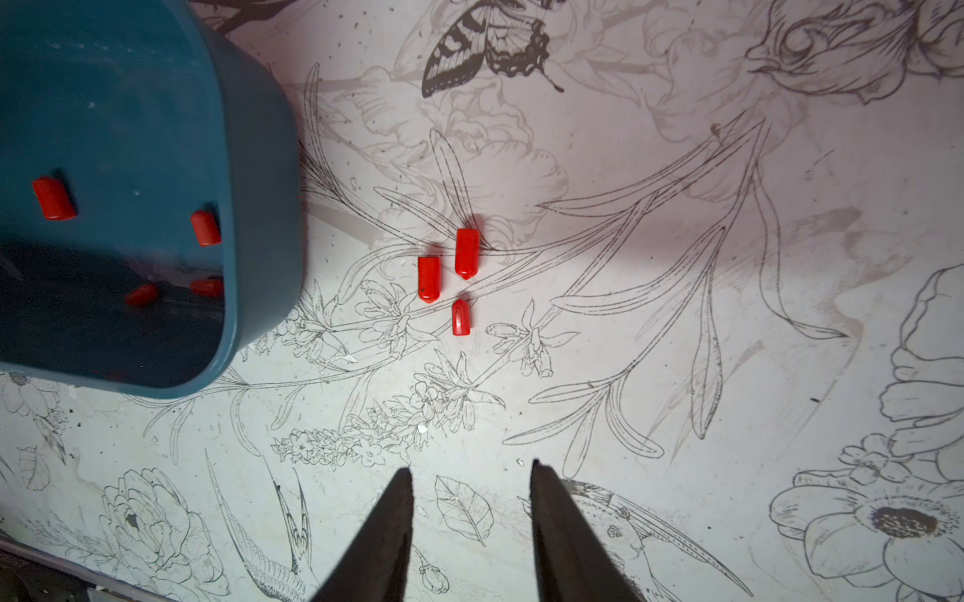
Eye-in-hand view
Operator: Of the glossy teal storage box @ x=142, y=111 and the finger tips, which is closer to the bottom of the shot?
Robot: The finger tips.
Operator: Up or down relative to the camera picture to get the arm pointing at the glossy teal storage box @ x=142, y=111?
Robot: Up.
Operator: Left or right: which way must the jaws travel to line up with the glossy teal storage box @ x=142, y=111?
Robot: Left.
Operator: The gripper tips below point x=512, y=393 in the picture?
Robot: Yes.
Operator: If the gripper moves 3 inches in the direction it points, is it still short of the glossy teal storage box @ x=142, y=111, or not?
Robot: Yes.
